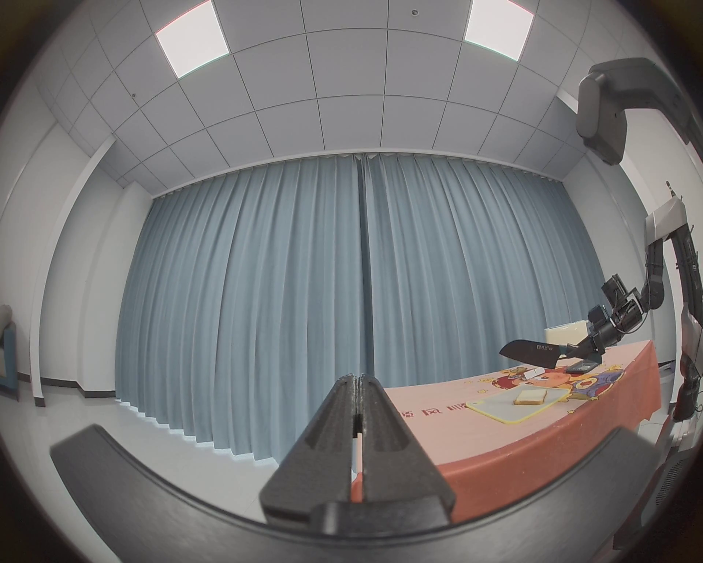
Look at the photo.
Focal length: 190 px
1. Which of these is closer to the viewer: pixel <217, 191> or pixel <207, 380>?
pixel <207, 380>
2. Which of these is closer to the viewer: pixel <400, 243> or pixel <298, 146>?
pixel <400, 243>
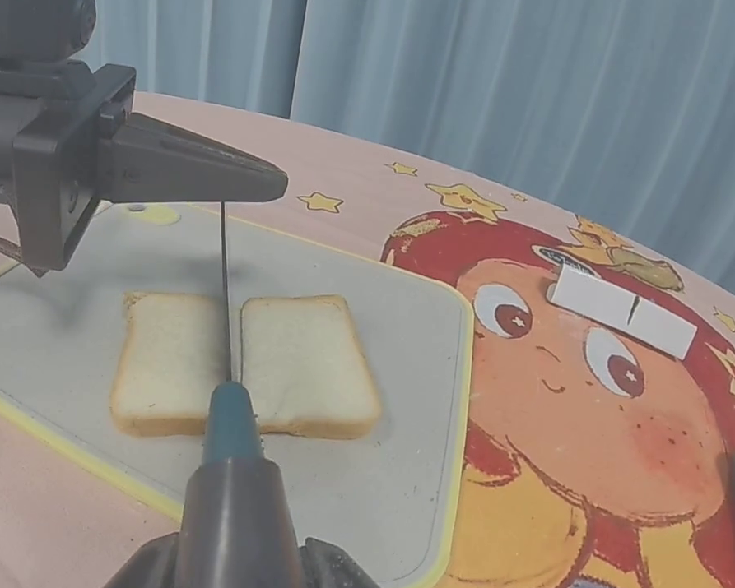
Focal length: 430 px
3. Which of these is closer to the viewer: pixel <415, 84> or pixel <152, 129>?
pixel <152, 129>
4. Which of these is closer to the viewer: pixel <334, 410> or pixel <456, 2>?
pixel <334, 410>
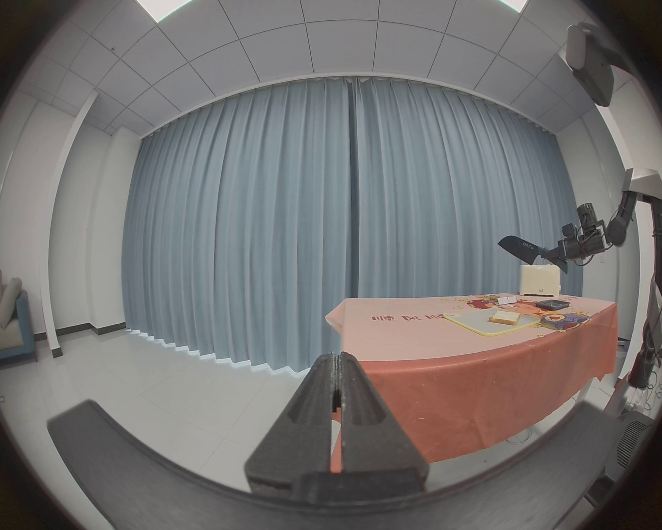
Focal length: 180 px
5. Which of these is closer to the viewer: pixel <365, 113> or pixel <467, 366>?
pixel <467, 366>
